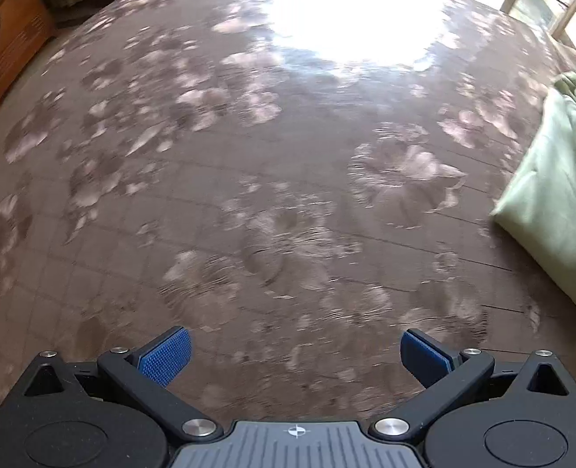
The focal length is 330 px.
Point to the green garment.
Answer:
(575, 203)

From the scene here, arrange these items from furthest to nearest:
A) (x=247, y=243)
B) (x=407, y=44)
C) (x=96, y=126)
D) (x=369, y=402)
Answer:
(x=407, y=44)
(x=96, y=126)
(x=247, y=243)
(x=369, y=402)

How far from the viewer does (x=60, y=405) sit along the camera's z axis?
5.3 cm

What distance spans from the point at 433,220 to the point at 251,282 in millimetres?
145

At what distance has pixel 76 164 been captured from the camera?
0.836ft

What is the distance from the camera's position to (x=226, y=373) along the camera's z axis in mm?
195

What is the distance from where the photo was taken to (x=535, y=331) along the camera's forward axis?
0.666ft

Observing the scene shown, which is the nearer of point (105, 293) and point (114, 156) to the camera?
point (105, 293)

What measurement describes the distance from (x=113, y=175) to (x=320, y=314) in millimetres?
202

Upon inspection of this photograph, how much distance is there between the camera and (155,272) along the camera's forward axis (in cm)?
21.9

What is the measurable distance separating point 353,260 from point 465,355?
0.448 feet

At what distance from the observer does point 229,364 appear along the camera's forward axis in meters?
0.197

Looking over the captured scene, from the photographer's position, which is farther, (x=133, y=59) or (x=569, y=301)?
(x=133, y=59)

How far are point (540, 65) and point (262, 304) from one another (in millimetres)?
526

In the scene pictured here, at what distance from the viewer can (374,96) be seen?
0.285 m

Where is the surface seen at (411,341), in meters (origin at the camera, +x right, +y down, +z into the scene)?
(0.050, 0.043, 0.122)

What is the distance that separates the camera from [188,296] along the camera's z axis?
0.213 m

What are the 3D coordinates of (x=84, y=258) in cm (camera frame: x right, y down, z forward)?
(-15.9, 1.7, 22.2)
